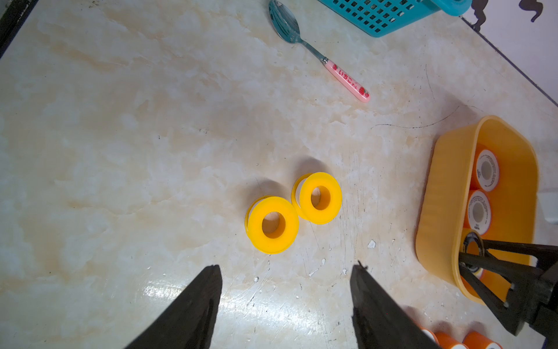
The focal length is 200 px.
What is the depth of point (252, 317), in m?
0.218
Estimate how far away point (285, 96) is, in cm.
24.8
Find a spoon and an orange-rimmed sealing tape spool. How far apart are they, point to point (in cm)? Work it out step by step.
Spoon: pixel (285, 24), depth: about 23.9 cm
Orange-rimmed sealing tape spool: pixel (272, 242), depth: about 20.5 cm
Gap in the image plane: about 23.8 cm
Depth gap = 23.9 - 20.5 = 3.4 cm
Total distance = sqrt(gap in the image plane^2 + depth gap^2) = sqrt(23.8^2 + 3.4^2) = 24.0 cm
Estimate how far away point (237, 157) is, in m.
0.225
